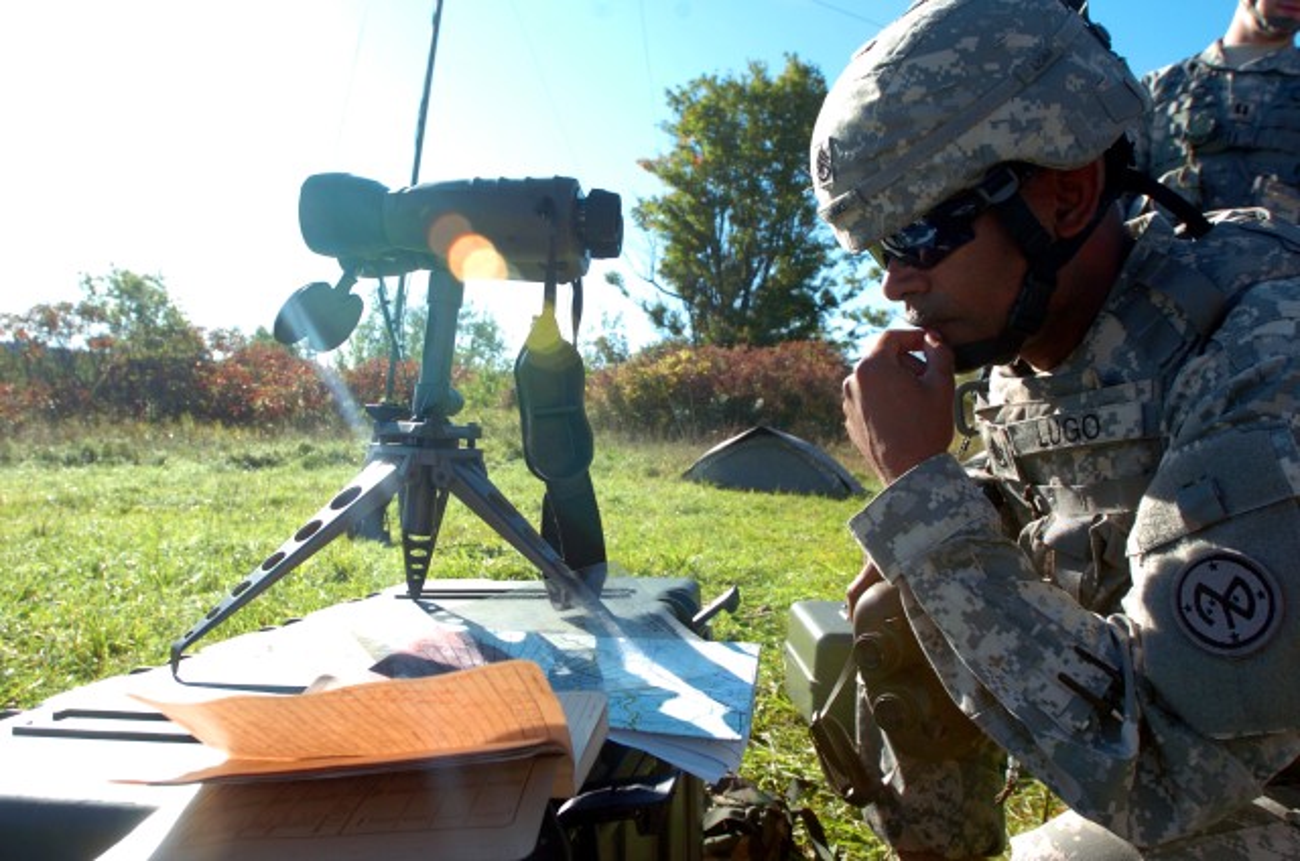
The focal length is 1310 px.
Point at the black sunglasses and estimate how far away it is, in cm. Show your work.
Location: (947, 224)
Endpoints: (880, 267), (1020, 173)
Size in the image = sqrt((1020 - 880)^2 + (267 - 173)^2) = 169 px
Real size: about 12.6 cm
Depth = focal length * real size / size in the image = 1310 * 12.6 / 169 = 97.7 cm
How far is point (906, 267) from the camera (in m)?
0.99
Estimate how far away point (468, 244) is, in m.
1.25
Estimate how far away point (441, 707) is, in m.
0.72
